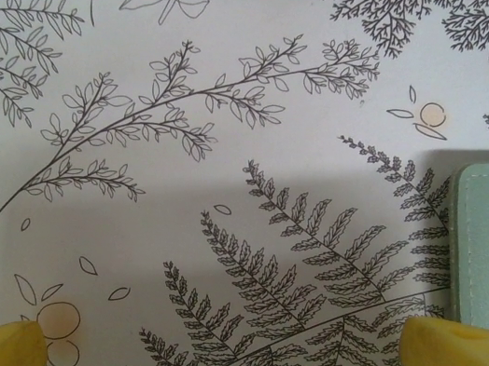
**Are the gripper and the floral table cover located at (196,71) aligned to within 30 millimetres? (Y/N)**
N

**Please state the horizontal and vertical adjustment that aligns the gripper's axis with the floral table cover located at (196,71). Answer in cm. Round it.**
left by 1 centimetre / up by 6 centimetres

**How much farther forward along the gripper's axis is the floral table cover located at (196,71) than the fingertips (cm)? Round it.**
4 centimetres

